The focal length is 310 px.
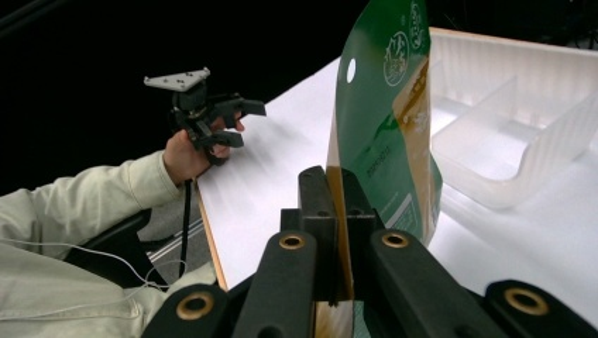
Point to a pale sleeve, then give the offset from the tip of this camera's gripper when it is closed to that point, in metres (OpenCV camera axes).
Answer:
(85, 211), offset (-0.355, 0.060, 0.382)

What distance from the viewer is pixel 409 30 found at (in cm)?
11.6

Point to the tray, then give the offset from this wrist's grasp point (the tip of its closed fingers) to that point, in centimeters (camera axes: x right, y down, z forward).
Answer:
(521, 90), offset (24.4, -9.8, 23.1)

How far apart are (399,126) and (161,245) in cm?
159.9

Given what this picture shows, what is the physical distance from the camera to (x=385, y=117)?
0.401 feet

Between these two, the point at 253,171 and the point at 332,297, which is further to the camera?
the point at 253,171

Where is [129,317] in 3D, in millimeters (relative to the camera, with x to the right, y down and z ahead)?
(-222, 195, 399)

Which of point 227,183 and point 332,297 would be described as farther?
point 227,183

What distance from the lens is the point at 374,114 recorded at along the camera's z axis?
0.114 meters

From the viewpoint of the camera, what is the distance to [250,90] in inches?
52.20

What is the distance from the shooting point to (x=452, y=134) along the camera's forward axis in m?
0.325

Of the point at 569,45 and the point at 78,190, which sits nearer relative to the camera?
the point at 78,190

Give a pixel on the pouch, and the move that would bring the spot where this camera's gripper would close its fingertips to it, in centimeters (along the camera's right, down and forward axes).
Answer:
(384, 120), offset (2.6, -2.8, 1.0)

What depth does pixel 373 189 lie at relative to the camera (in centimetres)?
13.5

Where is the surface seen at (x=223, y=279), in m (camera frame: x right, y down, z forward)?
(-0.091, 0.135, 0.376)

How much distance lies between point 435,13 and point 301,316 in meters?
1.742

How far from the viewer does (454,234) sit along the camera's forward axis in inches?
11.91

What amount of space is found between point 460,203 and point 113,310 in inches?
17.49

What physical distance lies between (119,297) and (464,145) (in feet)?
1.603

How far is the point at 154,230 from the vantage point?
160.5 cm
